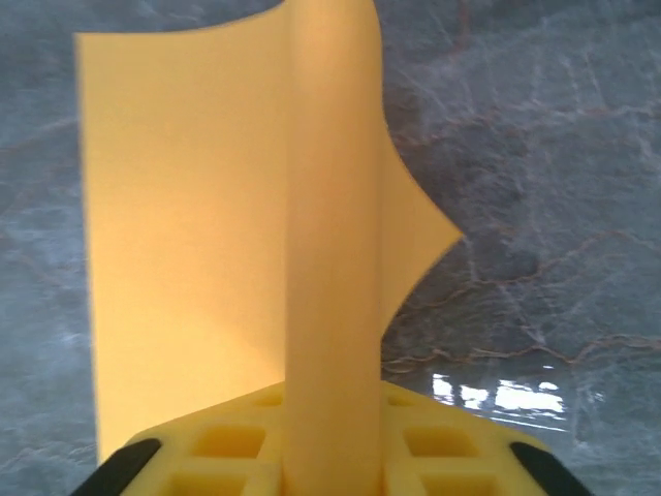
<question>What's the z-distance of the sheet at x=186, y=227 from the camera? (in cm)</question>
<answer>12.5 centimeters.</answer>
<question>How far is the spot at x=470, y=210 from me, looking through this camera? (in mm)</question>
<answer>102 millimeters.</answer>
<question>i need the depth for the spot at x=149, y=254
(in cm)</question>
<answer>13.1 centimeters.</answer>
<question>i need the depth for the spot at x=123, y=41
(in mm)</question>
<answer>120 millimeters.</answer>
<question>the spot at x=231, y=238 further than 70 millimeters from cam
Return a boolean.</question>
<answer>True</answer>
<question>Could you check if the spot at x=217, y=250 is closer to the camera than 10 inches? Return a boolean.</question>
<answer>True</answer>
